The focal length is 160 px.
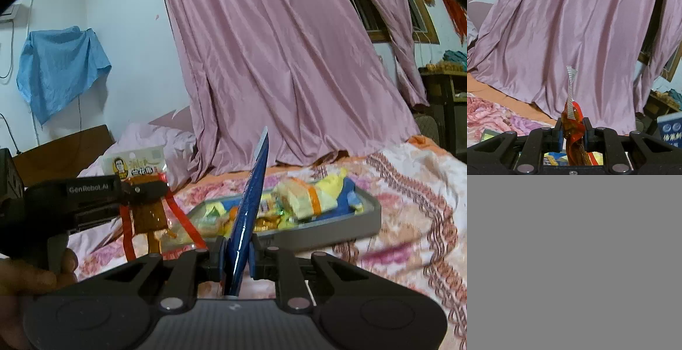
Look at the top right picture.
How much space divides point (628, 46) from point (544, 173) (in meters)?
1.175

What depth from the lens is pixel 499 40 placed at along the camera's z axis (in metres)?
0.826

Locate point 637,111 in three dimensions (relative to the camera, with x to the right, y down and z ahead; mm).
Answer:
(457, 180, 1112)

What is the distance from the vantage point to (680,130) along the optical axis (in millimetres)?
182

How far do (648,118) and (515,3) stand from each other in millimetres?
1277

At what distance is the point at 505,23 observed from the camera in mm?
811

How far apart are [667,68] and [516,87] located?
4.852ft

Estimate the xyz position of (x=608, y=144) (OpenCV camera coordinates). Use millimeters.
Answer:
(19, 31, 83)

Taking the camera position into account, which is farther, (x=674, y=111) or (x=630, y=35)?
(x=674, y=111)

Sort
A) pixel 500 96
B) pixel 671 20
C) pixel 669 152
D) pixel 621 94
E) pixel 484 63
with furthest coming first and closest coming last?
pixel 671 20 > pixel 621 94 > pixel 484 63 > pixel 500 96 > pixel 669 152

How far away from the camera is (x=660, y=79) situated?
1.482m

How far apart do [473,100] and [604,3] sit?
0.925m

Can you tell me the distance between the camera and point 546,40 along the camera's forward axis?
2.921 feet

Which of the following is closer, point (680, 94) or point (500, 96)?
point (500, 96)

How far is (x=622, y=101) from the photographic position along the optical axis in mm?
1052

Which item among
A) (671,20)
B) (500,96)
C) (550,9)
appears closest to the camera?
(500,96)

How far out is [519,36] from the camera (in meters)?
0.840

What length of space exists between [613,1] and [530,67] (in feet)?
2.201

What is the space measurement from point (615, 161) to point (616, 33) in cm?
103.7

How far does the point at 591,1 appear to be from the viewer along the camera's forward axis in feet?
2.922

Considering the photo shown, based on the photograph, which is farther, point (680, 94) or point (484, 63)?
point (680, 94)

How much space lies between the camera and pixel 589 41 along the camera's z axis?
950 millimetres

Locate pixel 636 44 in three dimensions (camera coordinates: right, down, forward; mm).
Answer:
(478, -325, 1151)
